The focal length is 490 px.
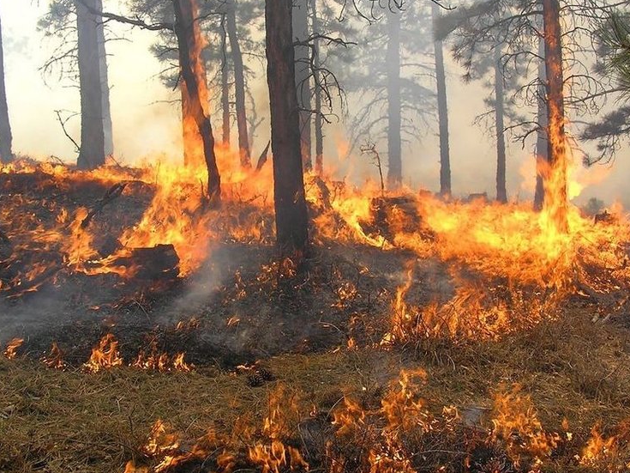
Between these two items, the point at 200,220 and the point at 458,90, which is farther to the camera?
the point at 458,90

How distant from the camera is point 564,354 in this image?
6021 mm

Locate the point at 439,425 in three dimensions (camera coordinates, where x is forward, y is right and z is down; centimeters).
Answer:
(414, 104, 158)

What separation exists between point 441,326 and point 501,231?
5.41 m

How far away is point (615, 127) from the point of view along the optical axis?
13.0 meters

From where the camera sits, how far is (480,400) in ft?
16.4

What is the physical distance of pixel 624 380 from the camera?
5.40 m

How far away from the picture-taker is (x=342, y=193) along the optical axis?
433 inches

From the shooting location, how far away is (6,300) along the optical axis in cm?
660

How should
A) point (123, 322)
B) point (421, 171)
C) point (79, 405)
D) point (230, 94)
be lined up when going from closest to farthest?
point (79, 405) → point (123, 322) → point (230, 94) → point (421, 171)

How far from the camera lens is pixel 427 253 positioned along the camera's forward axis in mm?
9363

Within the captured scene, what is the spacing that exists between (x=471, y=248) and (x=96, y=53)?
12.1 metres

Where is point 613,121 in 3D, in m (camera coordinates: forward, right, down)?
(12.99, 7.91, -3.05)

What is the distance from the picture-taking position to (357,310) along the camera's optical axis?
7.33m

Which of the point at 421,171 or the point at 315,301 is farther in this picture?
the point at 421,171

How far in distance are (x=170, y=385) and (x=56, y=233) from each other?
4506 millimetres

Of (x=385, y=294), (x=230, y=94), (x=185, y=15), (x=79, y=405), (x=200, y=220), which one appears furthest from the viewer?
(x=230, y=94)

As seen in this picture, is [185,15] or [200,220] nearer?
[200,220]

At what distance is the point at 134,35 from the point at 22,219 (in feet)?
137

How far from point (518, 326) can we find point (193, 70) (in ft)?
25.8

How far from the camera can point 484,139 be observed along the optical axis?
37.2 metres

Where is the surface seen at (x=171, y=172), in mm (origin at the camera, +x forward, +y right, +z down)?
(10798, -3145, -1406)

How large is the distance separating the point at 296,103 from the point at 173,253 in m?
3.08
